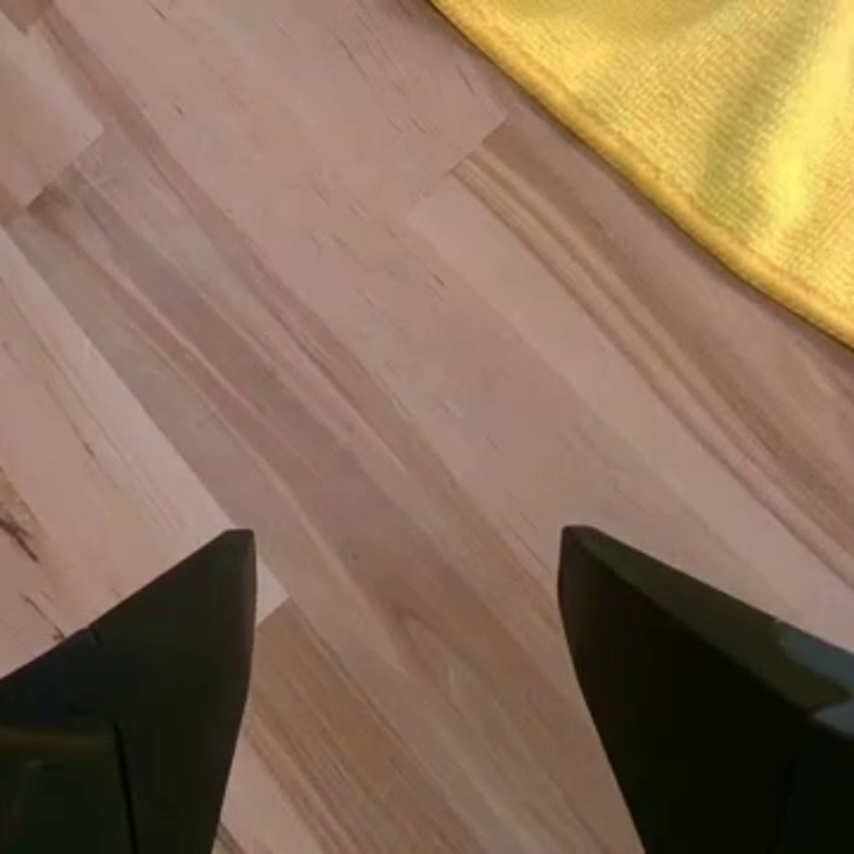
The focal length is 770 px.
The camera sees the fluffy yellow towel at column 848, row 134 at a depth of 18.4 centimeters.
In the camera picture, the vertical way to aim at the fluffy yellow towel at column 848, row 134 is up.
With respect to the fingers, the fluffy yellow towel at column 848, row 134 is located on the right.
